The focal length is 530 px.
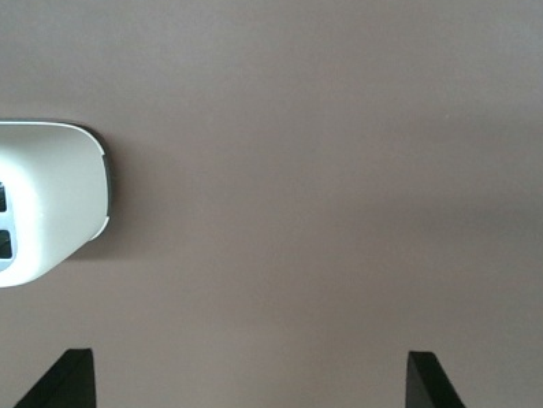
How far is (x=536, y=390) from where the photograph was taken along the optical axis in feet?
2.085

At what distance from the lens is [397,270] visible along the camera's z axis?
608 millimetres

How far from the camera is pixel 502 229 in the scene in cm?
58.8

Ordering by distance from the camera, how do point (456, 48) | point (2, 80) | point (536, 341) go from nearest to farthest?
1. point (456, 48)
2. point (2, 80)
3. point (536, 341)

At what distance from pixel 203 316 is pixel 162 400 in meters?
0.127

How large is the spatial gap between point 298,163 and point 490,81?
221mm

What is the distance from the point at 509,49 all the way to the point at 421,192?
0.174m

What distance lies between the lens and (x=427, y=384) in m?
0.131

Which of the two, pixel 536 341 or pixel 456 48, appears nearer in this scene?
pixel 456 48

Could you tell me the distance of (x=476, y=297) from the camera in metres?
0.611

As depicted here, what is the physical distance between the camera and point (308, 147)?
22.76 inches

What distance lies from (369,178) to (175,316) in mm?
281

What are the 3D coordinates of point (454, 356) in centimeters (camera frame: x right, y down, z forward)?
(21.8, 18.1, 63.1)

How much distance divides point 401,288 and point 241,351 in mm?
205

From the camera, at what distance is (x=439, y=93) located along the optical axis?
0.555 metres

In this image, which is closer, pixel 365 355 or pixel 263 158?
pixel 263 158

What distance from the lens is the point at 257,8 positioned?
1.786 feet

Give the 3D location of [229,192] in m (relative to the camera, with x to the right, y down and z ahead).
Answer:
(-0.047, -0.013, 0.597)

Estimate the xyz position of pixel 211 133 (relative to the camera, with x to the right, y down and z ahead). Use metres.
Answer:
(-0.066, -0.078, 0.581)

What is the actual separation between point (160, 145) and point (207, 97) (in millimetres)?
75

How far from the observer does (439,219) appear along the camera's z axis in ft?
1.936

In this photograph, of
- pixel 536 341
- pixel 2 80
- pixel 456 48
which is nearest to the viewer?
pixel 456 48
